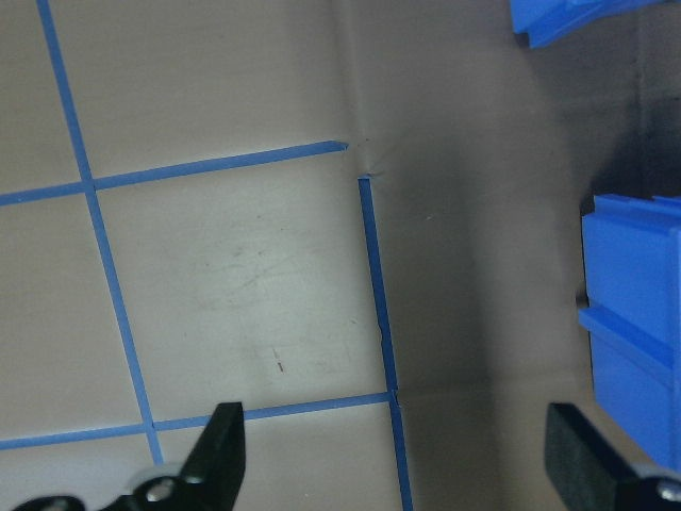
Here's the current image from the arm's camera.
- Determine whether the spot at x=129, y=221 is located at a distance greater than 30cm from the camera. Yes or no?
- Yes
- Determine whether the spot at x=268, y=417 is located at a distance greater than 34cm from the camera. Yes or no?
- Yes
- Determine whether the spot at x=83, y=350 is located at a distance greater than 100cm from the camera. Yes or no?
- No
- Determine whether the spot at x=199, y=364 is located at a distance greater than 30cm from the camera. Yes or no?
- Yes
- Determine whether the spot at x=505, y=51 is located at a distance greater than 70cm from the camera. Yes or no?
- No
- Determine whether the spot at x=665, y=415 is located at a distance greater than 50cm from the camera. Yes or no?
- No
